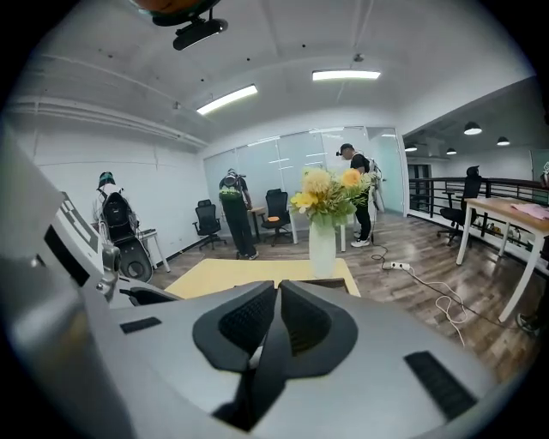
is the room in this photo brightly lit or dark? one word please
bright
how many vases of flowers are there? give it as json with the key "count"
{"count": 1}
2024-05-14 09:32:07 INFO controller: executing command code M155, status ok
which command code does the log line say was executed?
the log line says command code M155 was executed.
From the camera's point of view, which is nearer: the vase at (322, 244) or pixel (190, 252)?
the vase at (322, 244)
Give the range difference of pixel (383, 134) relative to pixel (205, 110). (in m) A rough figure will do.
0.5 metres
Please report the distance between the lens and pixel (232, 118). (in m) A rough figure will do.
2.9 metres
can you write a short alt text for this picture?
a fisheye view of an office-like room with a vase of flowers on a yellow table and people standing in the background.
